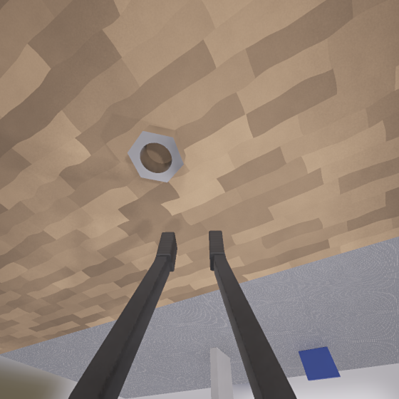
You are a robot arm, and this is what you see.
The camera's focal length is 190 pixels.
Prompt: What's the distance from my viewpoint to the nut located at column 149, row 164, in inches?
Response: 5in.

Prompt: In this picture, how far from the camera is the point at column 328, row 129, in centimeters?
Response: 13cm.

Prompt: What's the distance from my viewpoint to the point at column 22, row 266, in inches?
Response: 9in.

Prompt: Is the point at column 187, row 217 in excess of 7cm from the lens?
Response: Yes.

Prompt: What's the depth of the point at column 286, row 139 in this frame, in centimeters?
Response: 13cm.

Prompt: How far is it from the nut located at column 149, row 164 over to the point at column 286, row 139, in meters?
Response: 0.10m.

